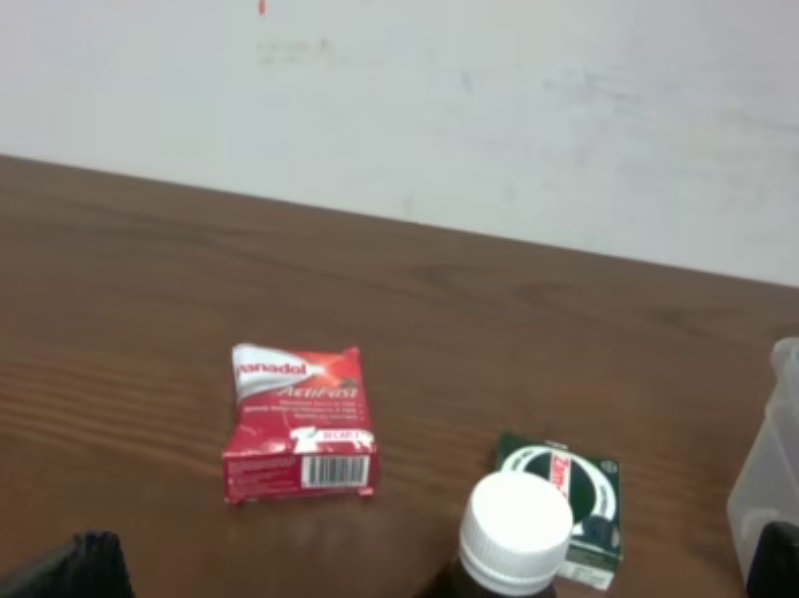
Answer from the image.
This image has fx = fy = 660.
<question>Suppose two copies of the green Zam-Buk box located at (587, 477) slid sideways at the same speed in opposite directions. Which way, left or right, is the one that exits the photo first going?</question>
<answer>Right</answer>
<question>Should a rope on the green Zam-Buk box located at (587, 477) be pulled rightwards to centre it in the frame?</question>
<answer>No</answer>
